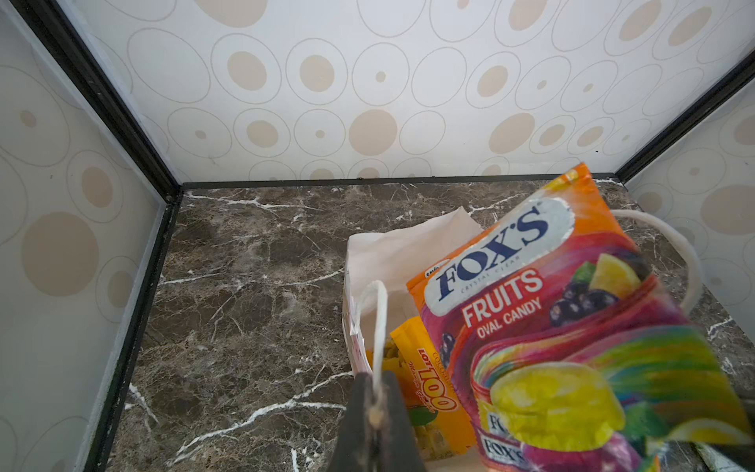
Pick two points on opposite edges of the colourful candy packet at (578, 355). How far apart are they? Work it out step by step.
Actual size ≈ 9.9 cm
Edges: (472, 420), (672, 299)
Size in pixels = √((672 − 472)² + (420 − 299)²) = 234 px
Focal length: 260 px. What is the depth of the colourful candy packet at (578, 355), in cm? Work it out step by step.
Distance = focal length × actual size / size in pixels = 260 × 9.9 / 234 = 11.0 cm
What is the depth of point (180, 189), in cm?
56.7
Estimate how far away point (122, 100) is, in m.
0.424
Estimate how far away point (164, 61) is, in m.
0.402
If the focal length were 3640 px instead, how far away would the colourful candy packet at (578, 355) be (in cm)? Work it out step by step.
Distance = focal length × actual size / size in pixels = 3640 × 9.9 / 234 = 154.0 cm
